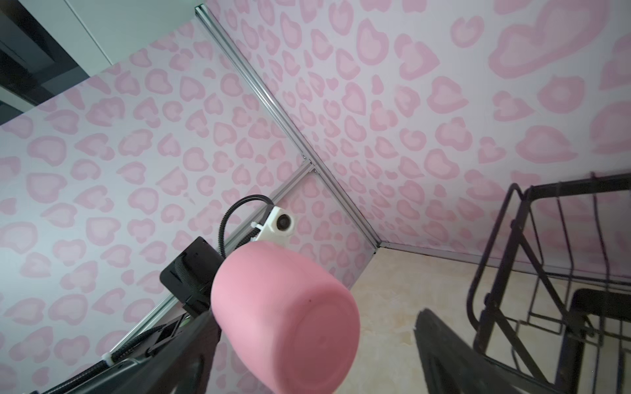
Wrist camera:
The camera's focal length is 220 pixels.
Q: Is pixel (x=365, y=348) farther from the camera than the pink cup at pixel (x=283, y=307)? Return a boolean.
A: true
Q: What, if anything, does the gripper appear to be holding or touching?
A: Apparently nothing
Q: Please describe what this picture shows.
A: A wrist or gripper camera views a pink, rounded object near dark gripper fingers, with a black wire rack to the right and heart-patterned walls behind.
Q: Range to pixel (x=96, y=164)? I need it in centimeters.
A: 57.6
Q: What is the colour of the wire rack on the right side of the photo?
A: Black
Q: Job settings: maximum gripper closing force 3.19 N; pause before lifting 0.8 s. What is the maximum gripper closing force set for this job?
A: 3.19 N
